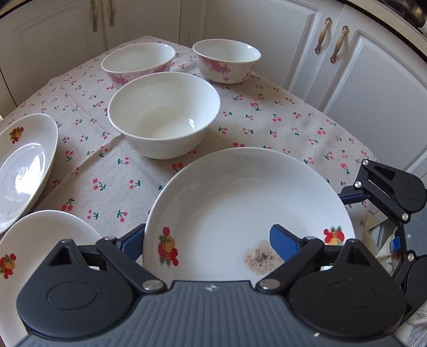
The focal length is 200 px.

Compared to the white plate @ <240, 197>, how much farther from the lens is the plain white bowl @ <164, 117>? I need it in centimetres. 5.7
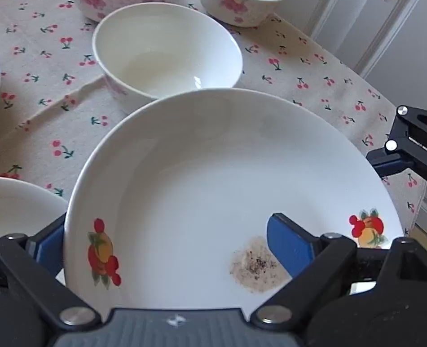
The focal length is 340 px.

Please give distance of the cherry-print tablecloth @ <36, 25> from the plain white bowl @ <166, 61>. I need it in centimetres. 14.5
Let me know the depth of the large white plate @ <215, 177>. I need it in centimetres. 17.6
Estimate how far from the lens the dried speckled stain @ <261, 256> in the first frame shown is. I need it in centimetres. 15.2
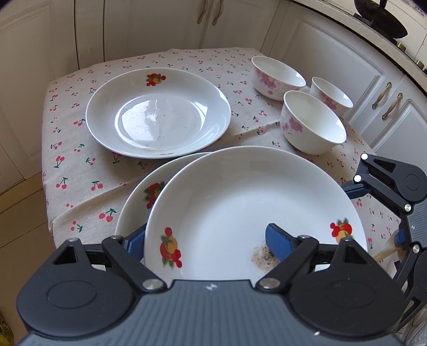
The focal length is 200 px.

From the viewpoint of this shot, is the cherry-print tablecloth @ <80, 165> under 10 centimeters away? No
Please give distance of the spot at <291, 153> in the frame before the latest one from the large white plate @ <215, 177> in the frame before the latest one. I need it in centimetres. 4.8
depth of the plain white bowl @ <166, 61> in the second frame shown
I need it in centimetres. 27.9
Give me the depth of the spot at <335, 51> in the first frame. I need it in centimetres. 42.5
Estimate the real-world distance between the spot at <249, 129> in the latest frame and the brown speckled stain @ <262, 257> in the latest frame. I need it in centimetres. 18.4
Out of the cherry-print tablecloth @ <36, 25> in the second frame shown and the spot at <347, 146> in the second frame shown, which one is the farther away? cherry-print tablecloth @ <36, 25> in the second frame shown
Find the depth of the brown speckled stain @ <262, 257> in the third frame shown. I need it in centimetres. 15.2
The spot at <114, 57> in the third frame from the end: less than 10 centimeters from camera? No
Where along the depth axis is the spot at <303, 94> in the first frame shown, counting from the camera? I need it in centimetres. 62.9
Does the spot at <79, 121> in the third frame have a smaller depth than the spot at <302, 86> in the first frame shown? Yes
